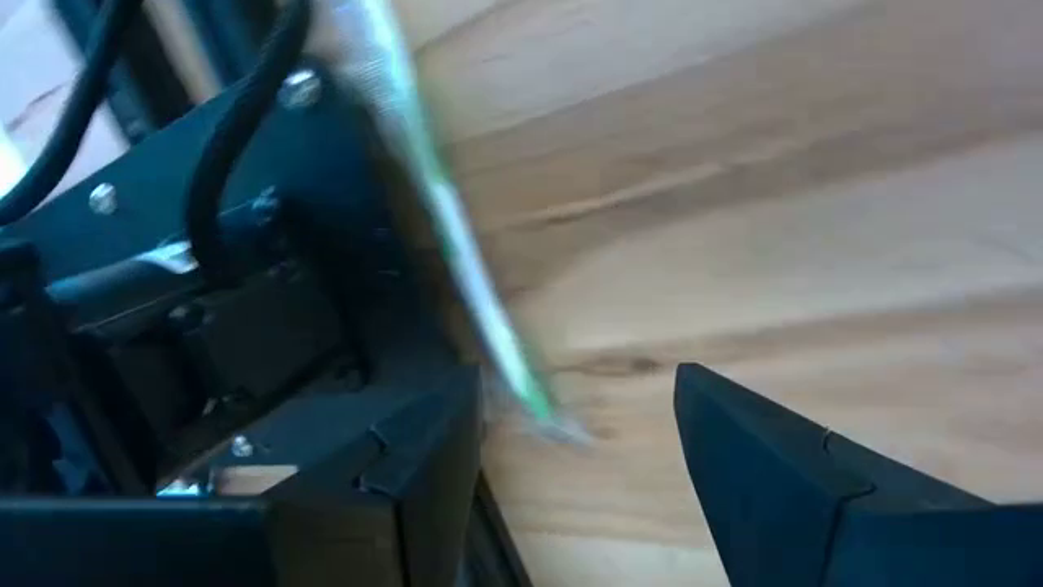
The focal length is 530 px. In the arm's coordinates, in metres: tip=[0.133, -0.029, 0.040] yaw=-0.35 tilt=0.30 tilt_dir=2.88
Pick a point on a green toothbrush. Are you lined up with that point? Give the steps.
Green toothbrush: pixel (465, 286)
Spot straight below the gripper: (612, 298)
Offset right in the image ≈ -0.048 m
Offset up in the image ≈ 0.000 m
Image right, in the arm's axes = (cos(yaw), sin(yaw)) = (cos(-0.35), sin(-0.35)) = (0.939, -0.343)
Image up, in the arm's axes = (-sin(yaw), cos(yaw)) = (0.343, 0.939)
Move = offset right × image right + offset up × image up = -0.048 × (0.939, -0.343) + 0.000 × (0.343, 0.939) = (-0.045, 0.016) m
Target = tip + move = (0.133, -0.029) + (-0.045, 0.016) = (0.088, -0.013) m
Length of the move = √((-0.045)² + 0.016²) = 0.048 m
Lined up (within 0.02 m)? 0.048 ≥ 0.02, so no
